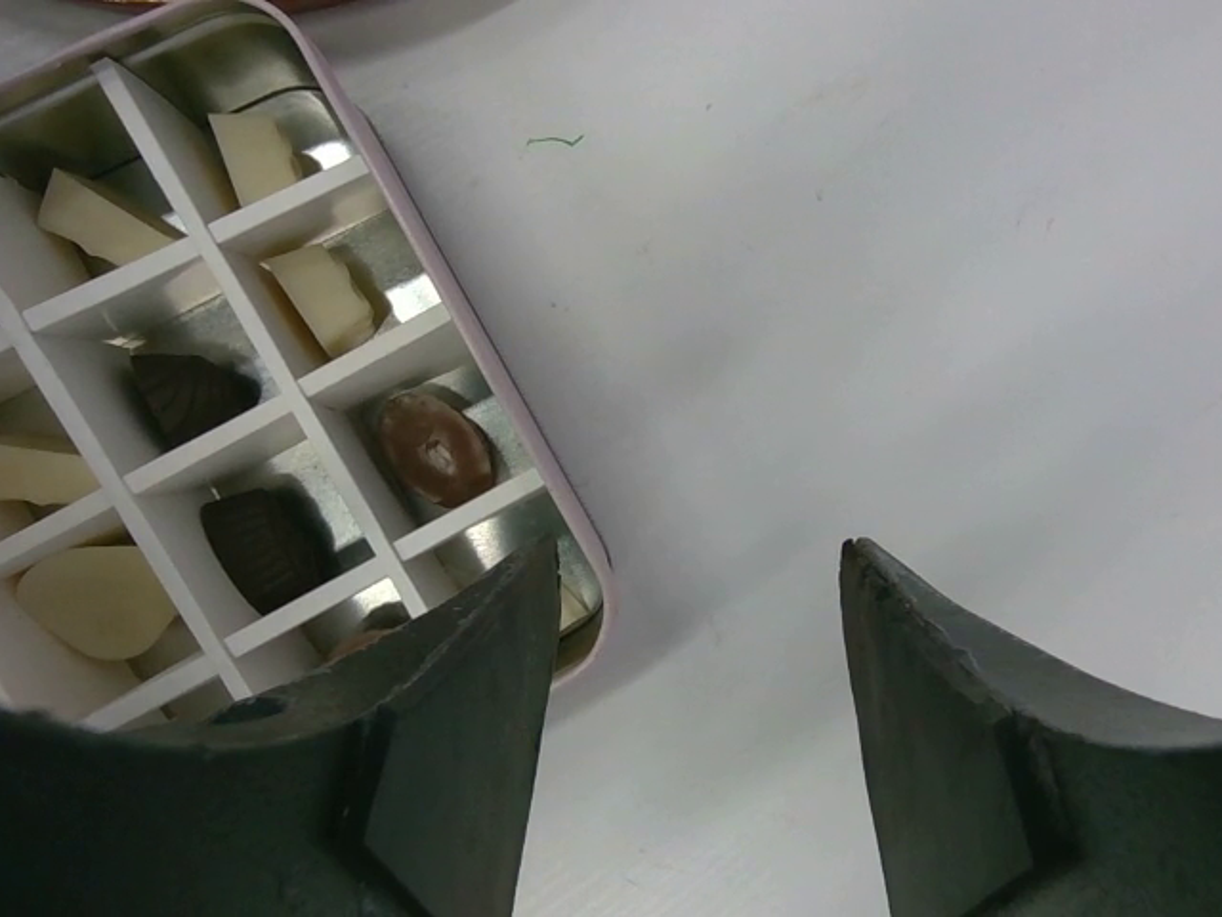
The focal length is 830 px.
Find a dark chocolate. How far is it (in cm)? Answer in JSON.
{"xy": [256, 530], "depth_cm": 21.3}
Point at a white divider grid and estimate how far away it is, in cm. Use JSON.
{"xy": [60, 310], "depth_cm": 18.7}
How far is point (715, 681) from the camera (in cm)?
26.1
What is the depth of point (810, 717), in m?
0.266
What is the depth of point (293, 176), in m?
0.214
